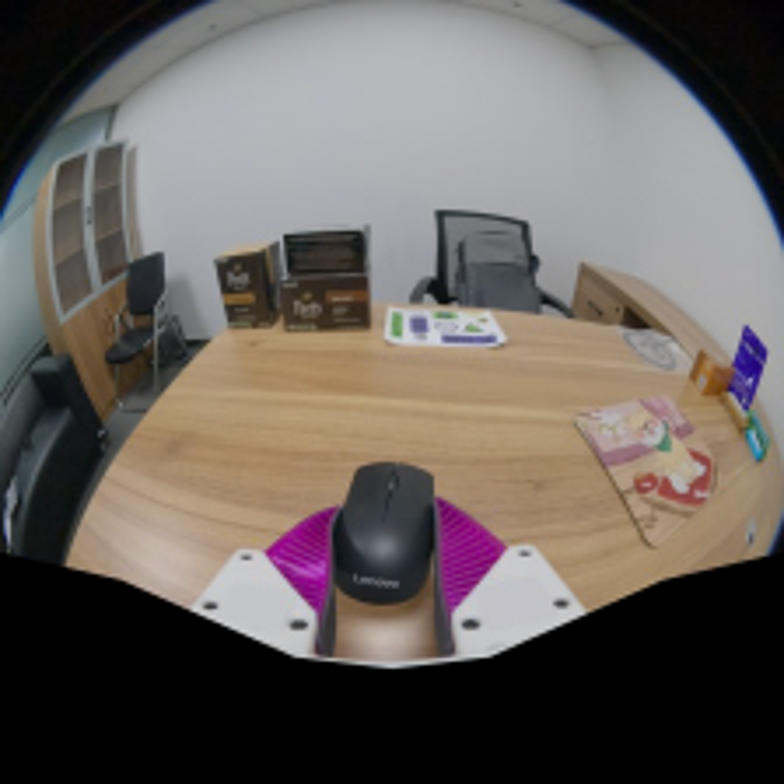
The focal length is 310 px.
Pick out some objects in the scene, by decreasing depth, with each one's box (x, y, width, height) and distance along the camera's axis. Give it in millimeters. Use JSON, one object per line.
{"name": "black chair", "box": [410, 210, 164, 108], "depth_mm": 1055}
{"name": "gray backpack", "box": [455, 231, 87, 81], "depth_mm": 1050}
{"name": "wooden cabinet", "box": [570, 262, 162, 102], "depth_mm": 969}
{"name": "white printed sheet", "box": [385, 308, 123, 38], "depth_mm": 512}
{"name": "brown cardboard box", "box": [280, 273, 91, 59], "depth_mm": 473}
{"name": "brown cardboard box", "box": [214, 242, 66, 87], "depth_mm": 455}

